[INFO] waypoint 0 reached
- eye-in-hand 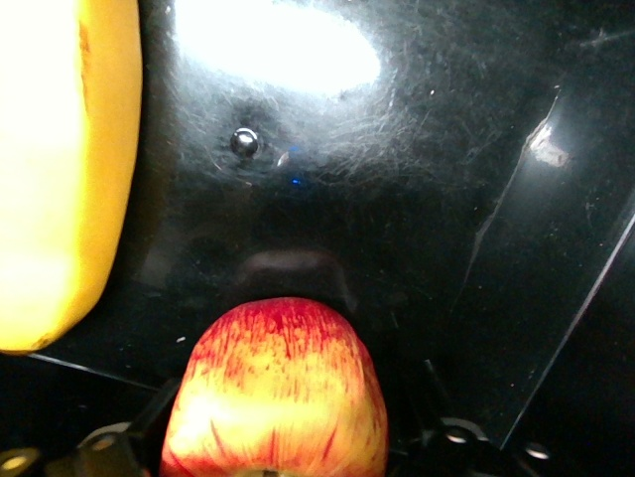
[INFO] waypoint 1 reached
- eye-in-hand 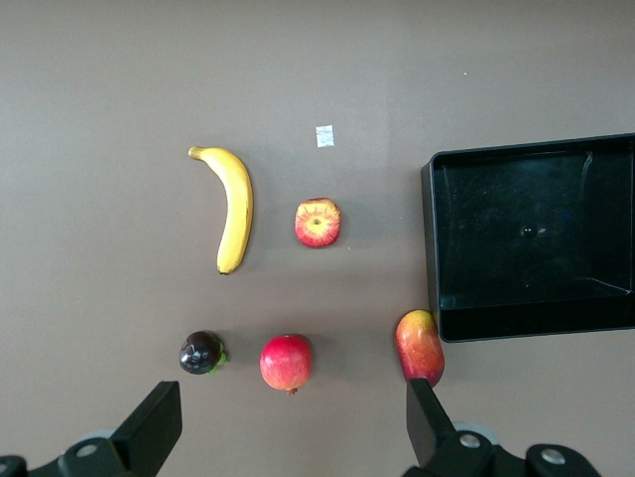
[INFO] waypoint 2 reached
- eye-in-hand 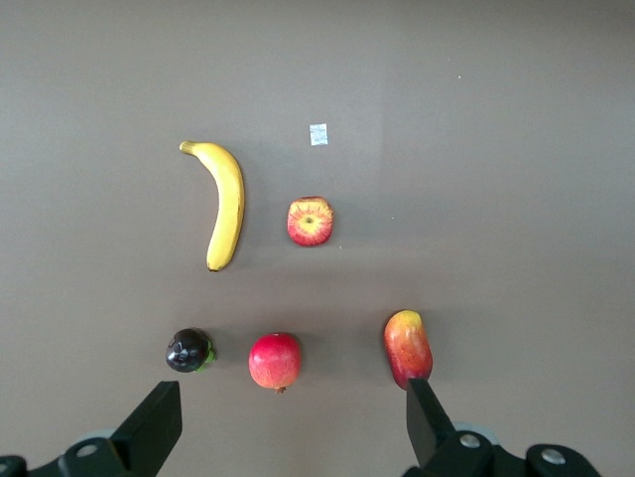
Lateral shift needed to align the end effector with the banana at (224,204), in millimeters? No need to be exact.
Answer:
From here, 124 mm left.
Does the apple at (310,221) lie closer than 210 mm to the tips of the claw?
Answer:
no
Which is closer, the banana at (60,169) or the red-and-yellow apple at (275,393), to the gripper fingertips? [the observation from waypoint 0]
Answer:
That would be the red-and-yellow apple.
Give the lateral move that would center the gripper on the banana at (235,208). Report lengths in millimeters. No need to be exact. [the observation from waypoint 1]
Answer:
My estimate is 110 mm left.
